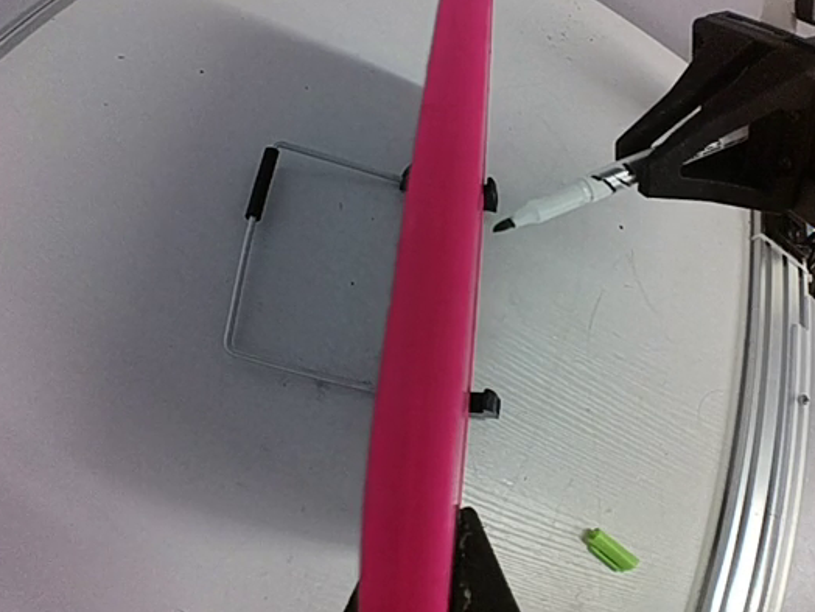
**Question:** Judging by the image, which way, down or up, should the green cap @ 599,542 go to reach the marker @ 610,179?
**Answer:** up

**Question:** In camera depth, does carrying the marker @ 610,179 to the green cap @ 599,542 take it farther from the lens or closer to the lens?
**Answer:** farther

**Question:** Tell me if the gripper is on the right or left side of the green cap @ 599,542 as shown in the photo.
**Answer:** left

**Question:** which direction does the marker @ 610,179 need to go to line up with the gripper, right or left as seen in the picture?
**Answer:** left

